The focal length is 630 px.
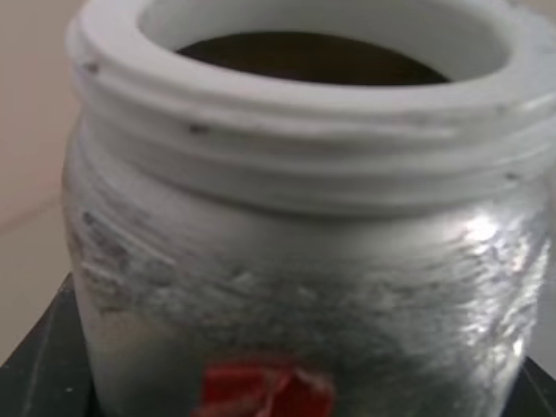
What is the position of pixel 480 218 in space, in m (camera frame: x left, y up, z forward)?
(-0.017, -0.001, 0.056)

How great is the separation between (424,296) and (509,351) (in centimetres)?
1.3

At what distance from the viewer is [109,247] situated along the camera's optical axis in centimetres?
5.4

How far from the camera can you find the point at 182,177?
0.052m

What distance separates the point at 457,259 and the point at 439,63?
2.2 cm

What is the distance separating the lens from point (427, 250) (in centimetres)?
5.4

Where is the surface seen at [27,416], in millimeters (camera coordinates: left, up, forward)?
(25, -21, 58)

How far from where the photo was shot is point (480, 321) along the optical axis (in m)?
0.058

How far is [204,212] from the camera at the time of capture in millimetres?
52

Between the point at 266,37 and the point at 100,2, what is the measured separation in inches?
0.73

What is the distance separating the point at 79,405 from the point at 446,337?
0.036 meters

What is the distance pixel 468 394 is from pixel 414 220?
0.018 meters

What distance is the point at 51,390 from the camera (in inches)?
2.41

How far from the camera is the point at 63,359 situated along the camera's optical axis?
65 millimetres

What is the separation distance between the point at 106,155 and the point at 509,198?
0.035 m

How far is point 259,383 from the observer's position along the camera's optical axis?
54 millimetres

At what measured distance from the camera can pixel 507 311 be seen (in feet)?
0.195

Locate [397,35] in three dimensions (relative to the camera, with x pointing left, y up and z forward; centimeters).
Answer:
(-1.2, 1.8, 6.7)
